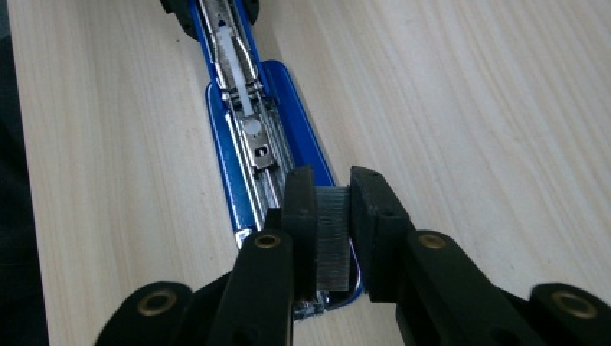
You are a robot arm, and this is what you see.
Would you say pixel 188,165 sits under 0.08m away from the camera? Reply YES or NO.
NO
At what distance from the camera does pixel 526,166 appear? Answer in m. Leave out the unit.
0.161
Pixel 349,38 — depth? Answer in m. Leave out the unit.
0.183
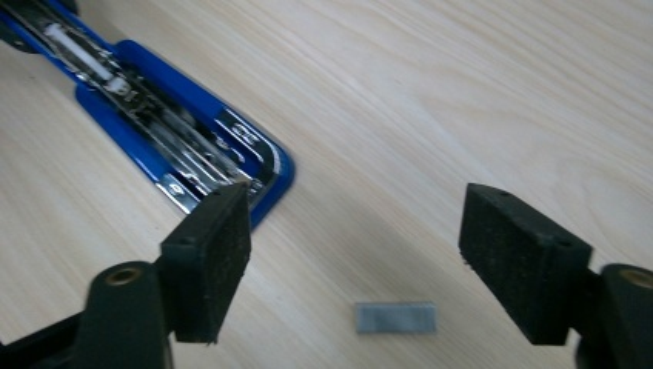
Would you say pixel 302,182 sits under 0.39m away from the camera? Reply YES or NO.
YES
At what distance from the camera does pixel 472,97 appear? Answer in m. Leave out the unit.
0.177
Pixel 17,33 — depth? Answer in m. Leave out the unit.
0.175
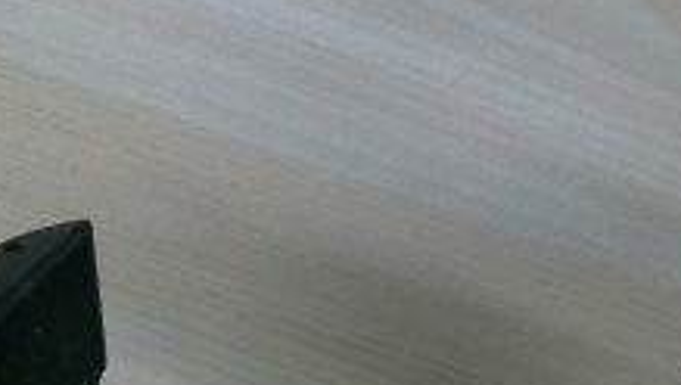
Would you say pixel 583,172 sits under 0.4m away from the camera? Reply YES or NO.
YES
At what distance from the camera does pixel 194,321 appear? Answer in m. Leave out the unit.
0.143
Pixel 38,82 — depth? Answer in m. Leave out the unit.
0.153
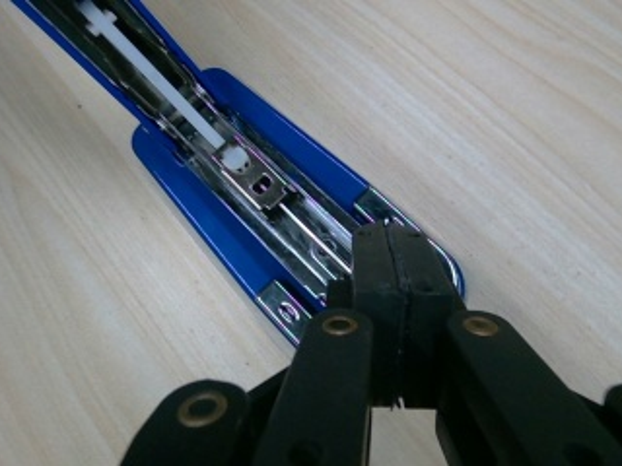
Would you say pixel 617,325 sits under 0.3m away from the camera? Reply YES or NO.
YES
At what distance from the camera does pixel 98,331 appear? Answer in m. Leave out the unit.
0.160
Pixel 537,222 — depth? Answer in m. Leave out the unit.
0.143
